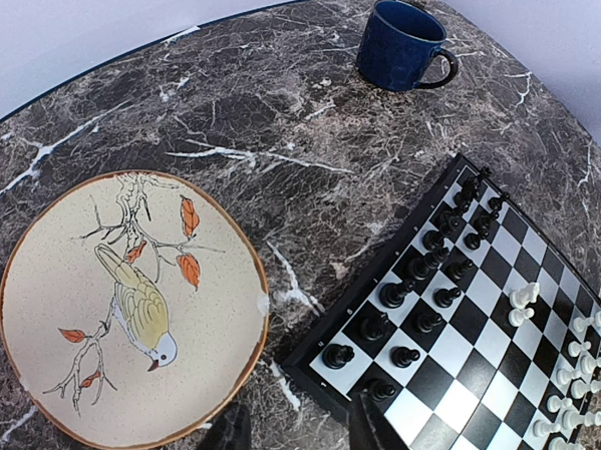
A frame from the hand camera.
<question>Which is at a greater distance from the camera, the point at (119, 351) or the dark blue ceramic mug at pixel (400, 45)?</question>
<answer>dark blue ceramic mug at pixel (400, 45)</answer>
